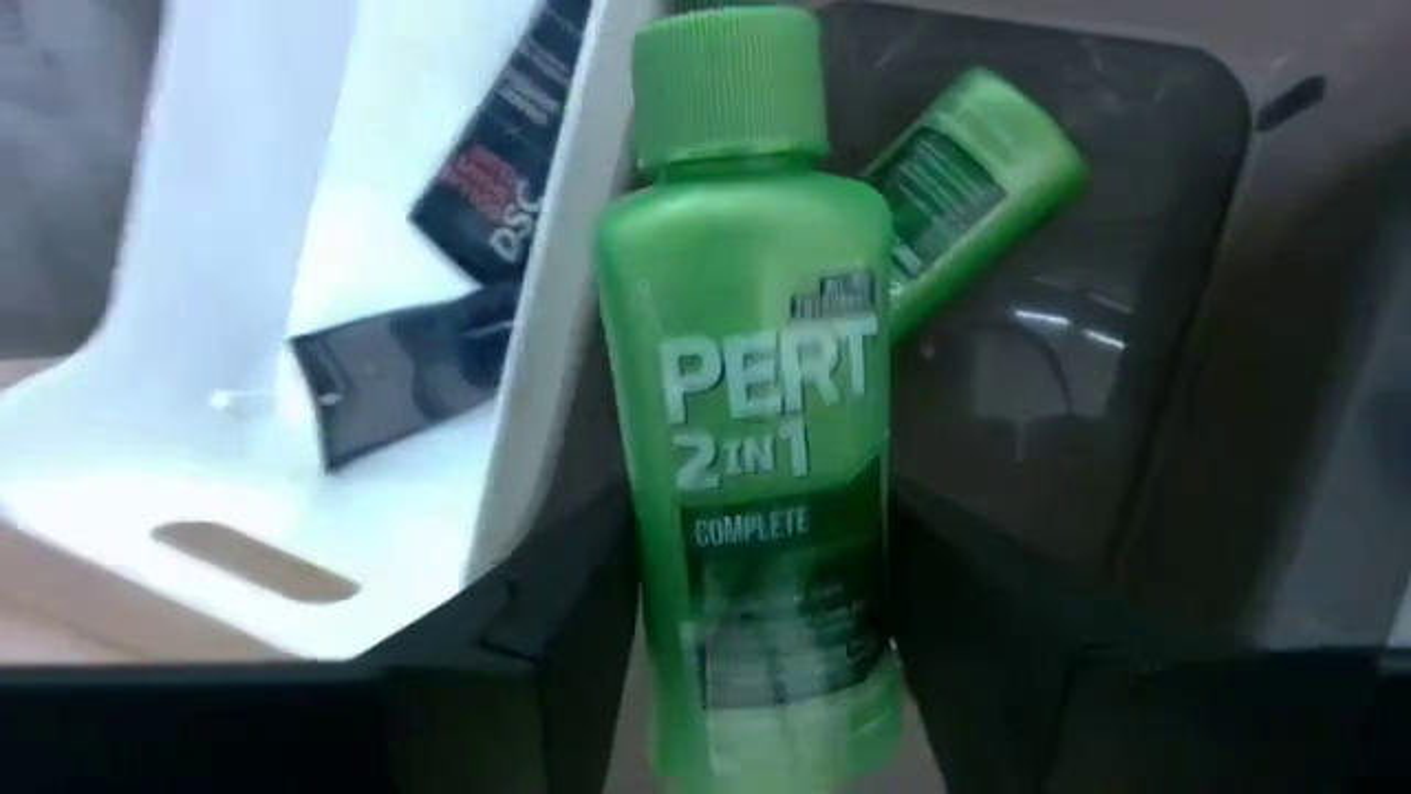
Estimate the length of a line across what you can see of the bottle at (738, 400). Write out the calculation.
True span: about 3.2 cm
Edges: (619, 404), (888, 397)
Span in pixels = sqrt((888 - 619)^2 + (404 - 397)^2) = 269 px
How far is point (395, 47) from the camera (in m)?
0.233
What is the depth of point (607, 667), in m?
0.083
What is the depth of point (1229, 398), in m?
0.170
